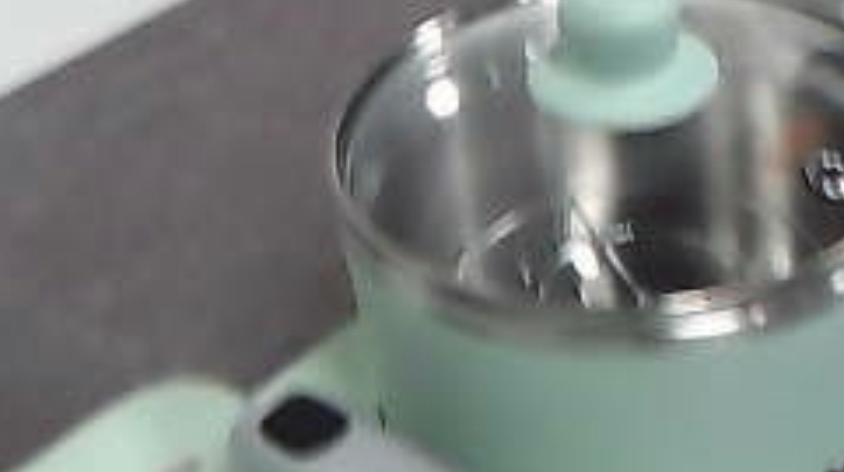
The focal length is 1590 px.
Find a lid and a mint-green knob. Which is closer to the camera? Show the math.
Lid: at (562, 201), depth ≈ 48.2 cm
Mint-green knob: at (621, 68), depth ≈ 39.2 cm
Comparison: 39.2 < 48.2
Closer to the camera: mint-green knob
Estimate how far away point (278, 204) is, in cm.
65.3
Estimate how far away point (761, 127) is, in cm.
46.3
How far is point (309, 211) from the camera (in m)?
0.646
